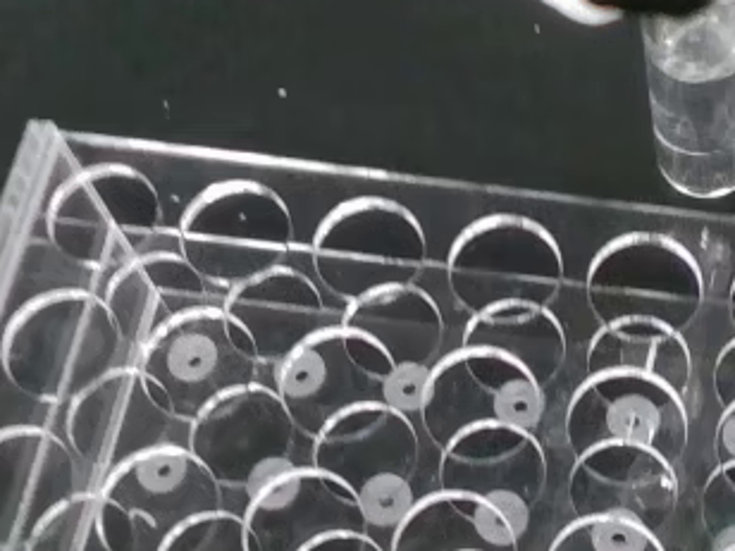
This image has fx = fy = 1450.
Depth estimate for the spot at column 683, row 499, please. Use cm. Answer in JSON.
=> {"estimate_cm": 29.2}
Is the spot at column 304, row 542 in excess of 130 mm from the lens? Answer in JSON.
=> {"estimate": true}
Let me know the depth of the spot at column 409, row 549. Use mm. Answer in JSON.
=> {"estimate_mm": 298}
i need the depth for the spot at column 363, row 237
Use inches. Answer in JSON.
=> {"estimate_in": 12.4}
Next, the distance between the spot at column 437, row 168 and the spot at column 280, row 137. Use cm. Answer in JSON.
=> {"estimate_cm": 3.9}
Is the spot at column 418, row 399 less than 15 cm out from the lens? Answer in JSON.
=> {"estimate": false}
